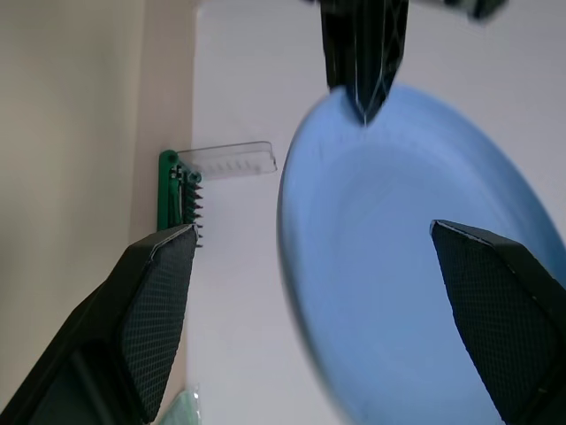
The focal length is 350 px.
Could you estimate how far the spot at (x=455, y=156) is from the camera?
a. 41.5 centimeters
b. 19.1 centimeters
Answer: b.
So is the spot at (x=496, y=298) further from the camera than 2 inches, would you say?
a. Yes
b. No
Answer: a.
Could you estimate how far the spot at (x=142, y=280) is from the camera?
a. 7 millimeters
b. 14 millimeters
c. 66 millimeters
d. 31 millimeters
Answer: c.
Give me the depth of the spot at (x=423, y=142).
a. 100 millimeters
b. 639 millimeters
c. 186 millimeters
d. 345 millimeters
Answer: c.
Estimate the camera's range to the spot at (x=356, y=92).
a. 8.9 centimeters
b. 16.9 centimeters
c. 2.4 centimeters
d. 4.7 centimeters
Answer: b.
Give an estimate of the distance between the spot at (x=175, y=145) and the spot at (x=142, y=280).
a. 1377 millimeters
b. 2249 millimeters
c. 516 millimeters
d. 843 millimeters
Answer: c.
